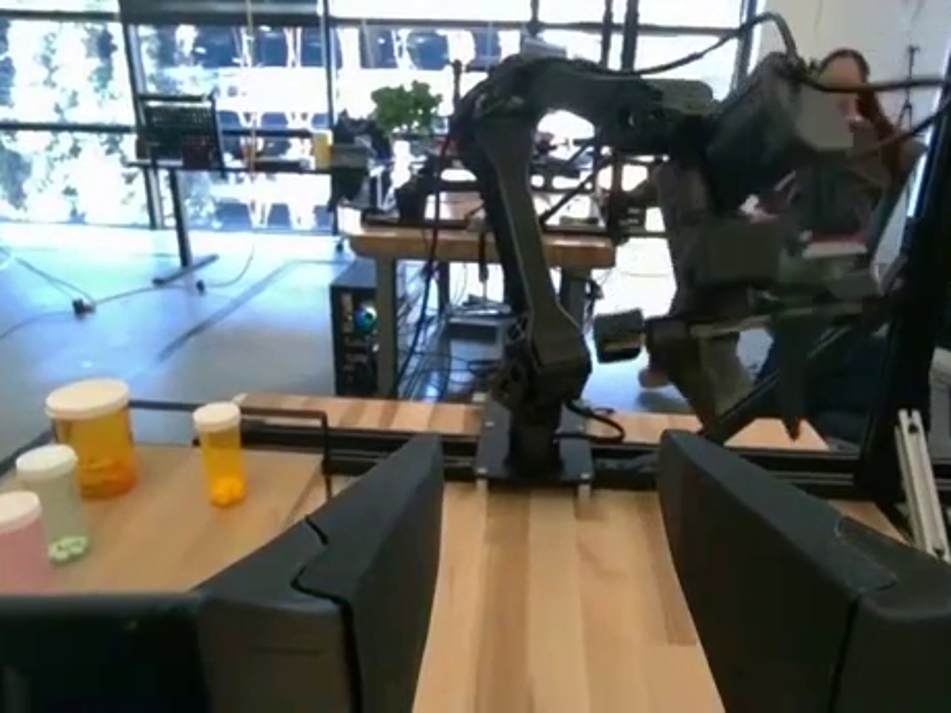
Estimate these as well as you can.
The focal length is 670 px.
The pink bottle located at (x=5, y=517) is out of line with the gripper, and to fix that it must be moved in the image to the right.
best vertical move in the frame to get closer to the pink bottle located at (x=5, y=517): down
